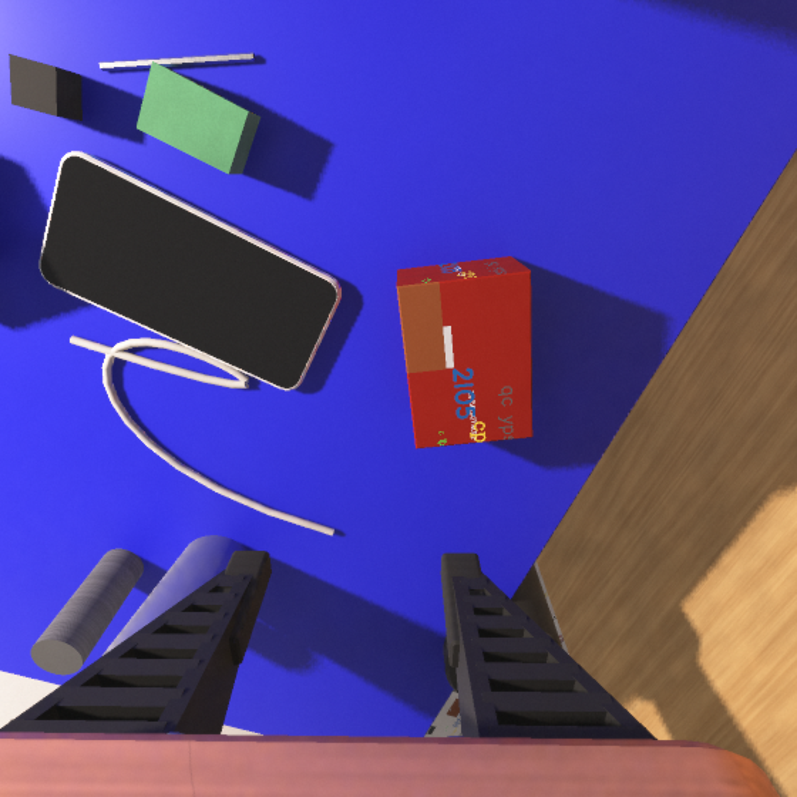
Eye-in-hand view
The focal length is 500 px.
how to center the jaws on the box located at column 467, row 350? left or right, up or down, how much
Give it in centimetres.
4.2 centimeters to the right, 0.5 centimeters up.
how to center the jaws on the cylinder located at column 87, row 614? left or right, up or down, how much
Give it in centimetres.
17.9 centimeters to the left, 16.1 centimeters down.
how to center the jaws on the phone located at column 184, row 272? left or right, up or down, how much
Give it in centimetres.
10.5 centimeters to the left, 3.5 centimeters up.
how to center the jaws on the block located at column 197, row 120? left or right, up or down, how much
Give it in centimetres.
8.2 centimeters to the left, 10.5 centimeters up.
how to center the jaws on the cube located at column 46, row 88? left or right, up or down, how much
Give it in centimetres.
14.8 centimeters to the left, 11.7 centimeters up.
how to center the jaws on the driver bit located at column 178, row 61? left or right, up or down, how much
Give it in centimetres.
9.3 centimeters to the left, 13.0 centimeters up.
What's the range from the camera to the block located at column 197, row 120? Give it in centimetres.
22.5 centimeters.
